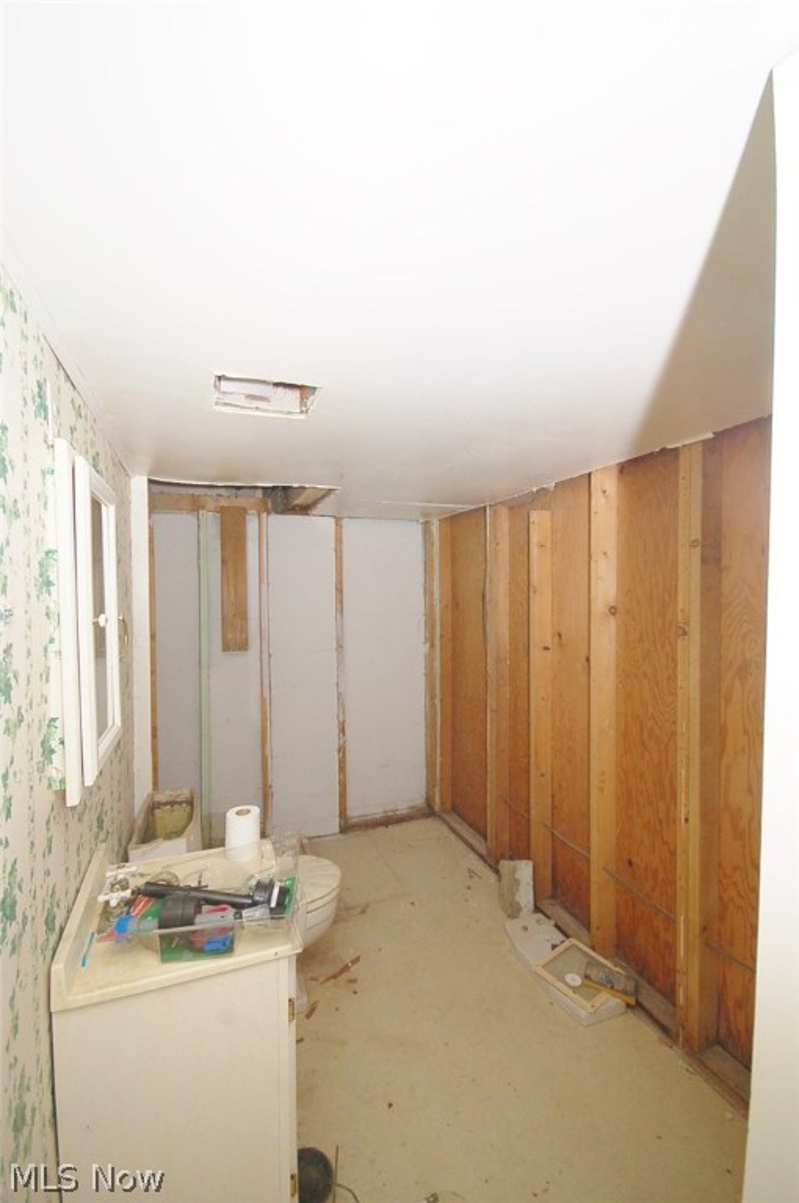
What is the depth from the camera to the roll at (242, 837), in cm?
148.5
